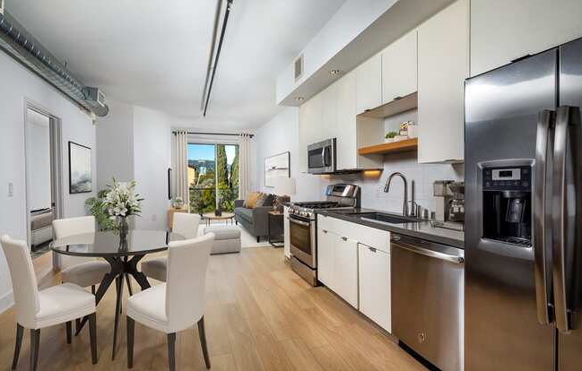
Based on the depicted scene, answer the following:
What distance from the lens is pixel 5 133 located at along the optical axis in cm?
306

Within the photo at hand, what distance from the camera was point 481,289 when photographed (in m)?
1.52

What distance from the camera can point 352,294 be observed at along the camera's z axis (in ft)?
9.14

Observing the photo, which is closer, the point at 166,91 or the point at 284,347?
the point at 284,347

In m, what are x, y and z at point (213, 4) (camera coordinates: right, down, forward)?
(-0.71, -1.67, 2.79)

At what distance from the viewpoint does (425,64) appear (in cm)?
228

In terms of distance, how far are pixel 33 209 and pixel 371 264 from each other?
21.4 feet

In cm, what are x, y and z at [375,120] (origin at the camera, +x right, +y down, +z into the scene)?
(92, -71, 332)

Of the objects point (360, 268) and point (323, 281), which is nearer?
point (360, 268)

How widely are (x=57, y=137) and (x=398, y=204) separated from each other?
4.67 metres

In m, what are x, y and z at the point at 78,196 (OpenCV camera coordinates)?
(-3.56, 0.19, 5.08)

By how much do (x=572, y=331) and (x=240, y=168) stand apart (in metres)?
8.84

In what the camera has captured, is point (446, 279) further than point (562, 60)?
Yes

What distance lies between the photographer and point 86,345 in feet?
7.58

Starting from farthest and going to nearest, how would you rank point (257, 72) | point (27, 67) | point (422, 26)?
1. point (257, 72)
2. point (27, 67)
3. point (422, 26)

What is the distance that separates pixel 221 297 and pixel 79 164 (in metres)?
3.67

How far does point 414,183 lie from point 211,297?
7.95 feet

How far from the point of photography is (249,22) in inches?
123

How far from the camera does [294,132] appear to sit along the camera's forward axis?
637 cm

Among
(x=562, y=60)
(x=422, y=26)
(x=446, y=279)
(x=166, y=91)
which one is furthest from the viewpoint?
(x=166, y=91)

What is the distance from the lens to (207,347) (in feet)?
7.44

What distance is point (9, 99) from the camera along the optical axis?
10.3 feet

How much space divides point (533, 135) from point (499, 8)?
88 cm
